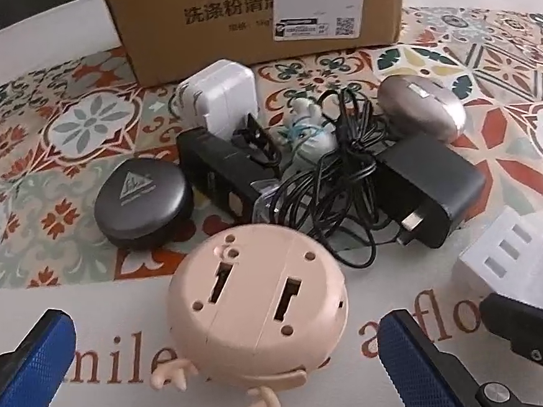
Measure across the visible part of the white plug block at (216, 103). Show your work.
Physical span ≈ 5.2 cm
Endpoints: (183, 124), (255, 81)
Span in the image = √((255 − 183)² + (124 − 81)²) = 84 px
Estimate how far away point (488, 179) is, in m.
0.19
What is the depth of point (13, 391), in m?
0.07
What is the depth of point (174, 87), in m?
0.30
